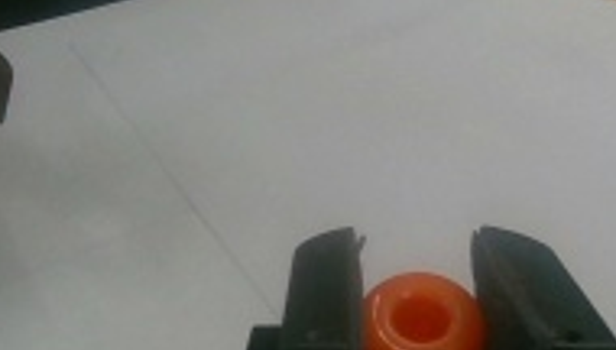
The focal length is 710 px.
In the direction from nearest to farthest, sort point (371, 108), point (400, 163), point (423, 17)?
point (400, 163) < point (371, 108) < point (423, 17)

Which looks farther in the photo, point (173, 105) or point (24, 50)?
point (24, 50)

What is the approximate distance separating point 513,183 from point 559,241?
40 millimetres

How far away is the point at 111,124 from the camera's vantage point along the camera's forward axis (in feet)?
1.193

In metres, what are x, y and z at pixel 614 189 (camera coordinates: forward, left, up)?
(0.283, -0.127, -0.006)

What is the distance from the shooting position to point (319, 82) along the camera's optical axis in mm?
381

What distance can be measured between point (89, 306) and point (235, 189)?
81 mm

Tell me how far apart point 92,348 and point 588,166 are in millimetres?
213

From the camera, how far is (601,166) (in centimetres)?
29.8

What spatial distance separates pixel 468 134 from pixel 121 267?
6.50 inches

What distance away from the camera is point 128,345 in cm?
24.1

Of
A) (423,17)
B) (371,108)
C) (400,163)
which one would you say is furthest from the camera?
(423,17)

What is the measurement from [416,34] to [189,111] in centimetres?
14.3

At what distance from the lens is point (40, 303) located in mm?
262

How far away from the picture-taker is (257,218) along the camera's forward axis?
0.292m

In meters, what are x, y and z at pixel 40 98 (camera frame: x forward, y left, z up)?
(0.391, 0.141, 0.039)

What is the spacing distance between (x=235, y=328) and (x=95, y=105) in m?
0.186

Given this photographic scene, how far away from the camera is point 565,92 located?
351mm

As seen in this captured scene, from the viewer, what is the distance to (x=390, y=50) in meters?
0.404

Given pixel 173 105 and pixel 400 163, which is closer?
pixel 400 163

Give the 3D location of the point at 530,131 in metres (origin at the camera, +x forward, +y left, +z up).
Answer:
(0.325, -0.104, 0.020)

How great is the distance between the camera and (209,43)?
16.93 inches

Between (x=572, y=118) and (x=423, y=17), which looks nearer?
(x=572, y=118)
